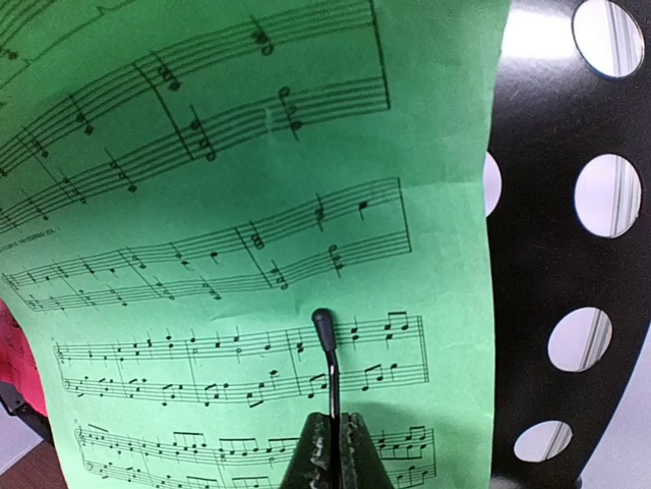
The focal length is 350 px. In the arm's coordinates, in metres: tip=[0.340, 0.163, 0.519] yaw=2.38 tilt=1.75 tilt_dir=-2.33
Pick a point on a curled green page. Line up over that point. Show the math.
Curled green page: at (225, 168)
Spot straight below the gripper: (335, 427)
Offset right in the picture ≈ -0.023 m
Offset up in the picture ≈ 0.000 m
Picture right, in the arm's axes = (cos(yaw), sin(yaw)) = (cos(2.38), sin(2.38)) = (-0.724, 0.690)
Picture up, in the arm's axes = (-sin(yaw), cos(yaw)) = (-0.690, -0.724)
Move = offset right × picture right + offset up × picture up = -0.023 × (-0.724, 0.690) + 0.000 × (-0.690, -0.724) = (0.017, -0.016) m
New position = tip + move = (0.340, 0.163) + (0.017, -0.016) = (0.357, 0.147) m
Length of the move = √(0.017² + (-0.016)²) = 0.023 m
Lined up before the move (within 0.02 m)? 0.023 ≥ 0.02, so no
